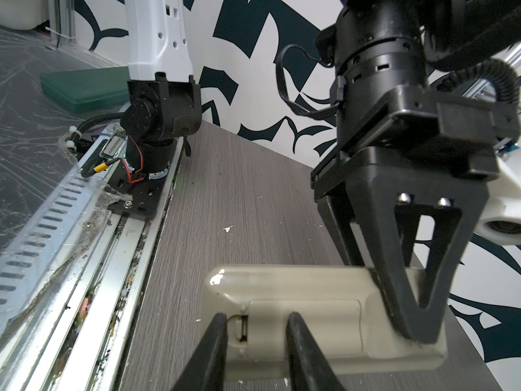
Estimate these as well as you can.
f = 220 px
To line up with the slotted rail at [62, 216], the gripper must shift left.
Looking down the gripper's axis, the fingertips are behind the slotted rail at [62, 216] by 0.16m.
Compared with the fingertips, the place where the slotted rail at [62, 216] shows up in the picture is higher.
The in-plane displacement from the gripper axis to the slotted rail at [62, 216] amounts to 0.23m to the left and 0.05m down.
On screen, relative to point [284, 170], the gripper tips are lower.
